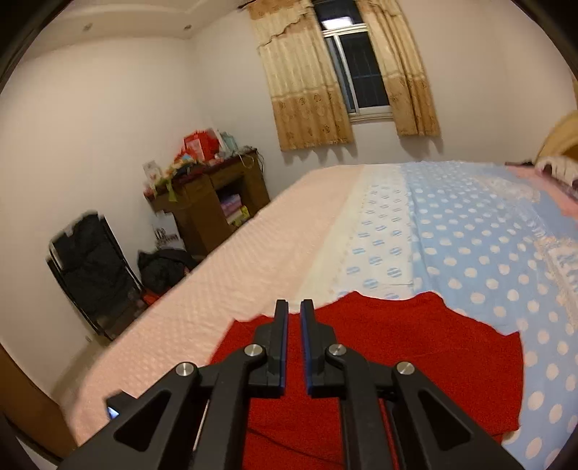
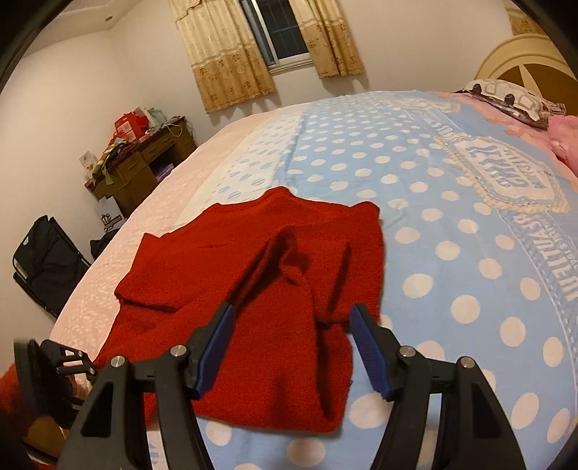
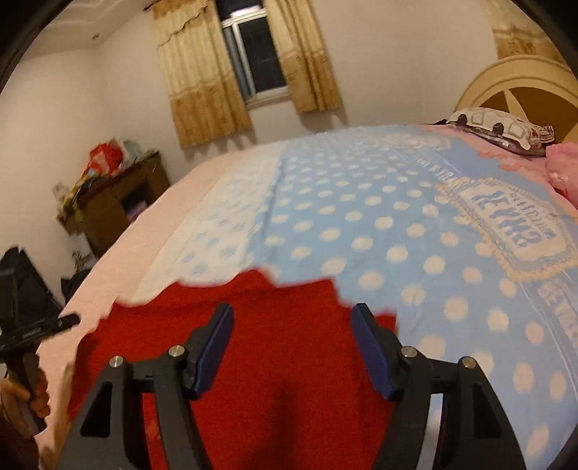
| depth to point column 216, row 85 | 154 cm. |
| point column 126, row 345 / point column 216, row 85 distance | 214 cm. |
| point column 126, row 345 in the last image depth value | 23 cm. |
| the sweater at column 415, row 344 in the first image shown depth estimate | 26 cm. |
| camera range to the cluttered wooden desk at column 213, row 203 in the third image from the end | 178 cm. |
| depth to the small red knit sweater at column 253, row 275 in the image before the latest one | 22 cm. |
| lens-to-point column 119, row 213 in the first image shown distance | 147 cm. |
